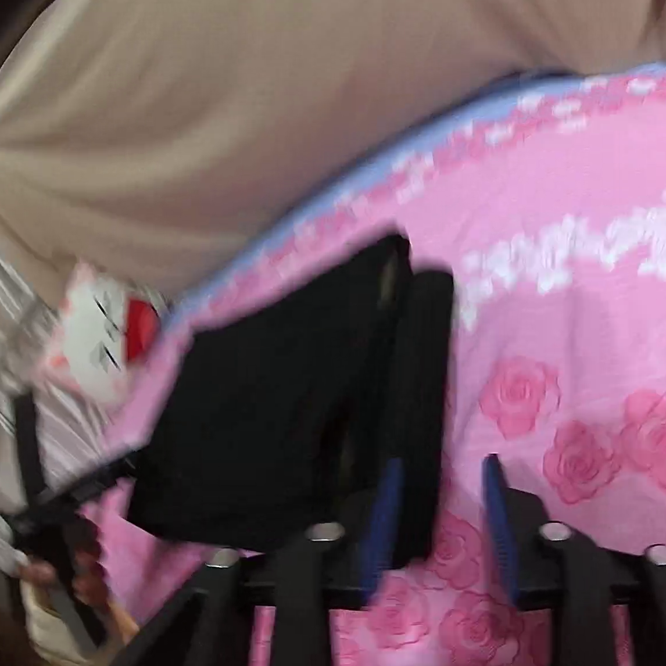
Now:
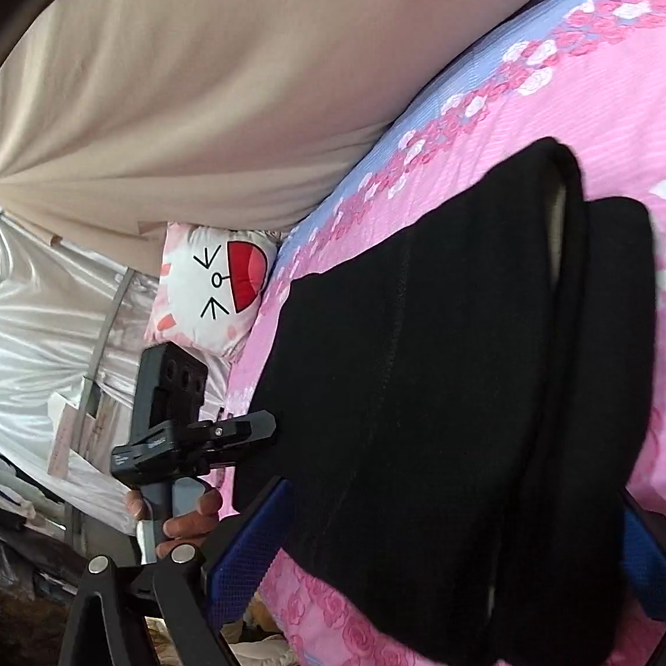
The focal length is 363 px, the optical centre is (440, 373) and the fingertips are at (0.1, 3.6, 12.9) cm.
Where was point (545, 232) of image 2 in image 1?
[379, 289]
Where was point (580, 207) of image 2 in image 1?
[405, 272]
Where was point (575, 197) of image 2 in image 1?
[403, 266]
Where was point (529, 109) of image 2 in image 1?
[399, 208]
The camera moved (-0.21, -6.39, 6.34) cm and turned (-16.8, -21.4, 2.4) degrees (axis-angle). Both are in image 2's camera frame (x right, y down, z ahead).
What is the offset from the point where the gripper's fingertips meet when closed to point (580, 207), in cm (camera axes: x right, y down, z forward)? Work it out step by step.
Same point in image 1: (405, 272)
Lens distortion: too large to triangulate
Depth by eye ~ 12.6 cm
Right of the camera ~ 5.6 cm
Down from the camera ~ -6.6 cm
From the fingertips = (right, down, depth) - fingertips = (5.6, -6.6, 12.6) - (0.1, 3.6, 12.9) = (5.5, -10.2, -0.3) cm
Between the fingers? no
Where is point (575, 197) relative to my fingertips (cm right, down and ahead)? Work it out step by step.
Same point in image 1: (403, 266)
Lens distortion: too large to triangulate
Depth by eye ~ 12.6 cm
Right of the camera ~ 5.4 cm
Down from the camera ~ -7.1 cm
From the fingertips = (right, down, depth) - fingertips = (5.4, -7.1, 12.6) - (0.1, 3.6, 12.9) = (5.3, -10.7, -0.3) cm
Between the fingers? no
